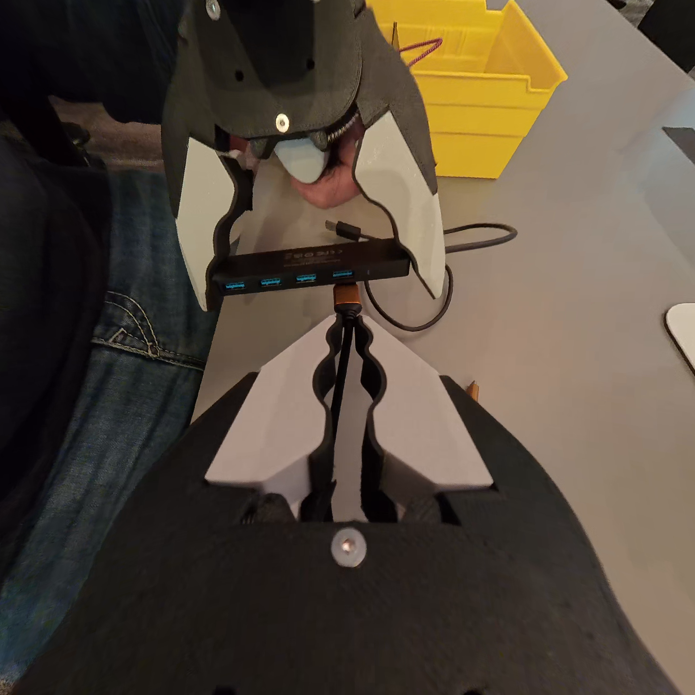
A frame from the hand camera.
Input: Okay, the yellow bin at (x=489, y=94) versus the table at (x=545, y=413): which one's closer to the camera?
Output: The table.
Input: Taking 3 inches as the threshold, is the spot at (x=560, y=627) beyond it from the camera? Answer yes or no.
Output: No.
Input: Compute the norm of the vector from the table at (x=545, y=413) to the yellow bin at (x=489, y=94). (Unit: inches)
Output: 11.8 inches.
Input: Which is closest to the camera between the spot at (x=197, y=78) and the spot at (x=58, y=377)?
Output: The spot at (x=197, y=78).
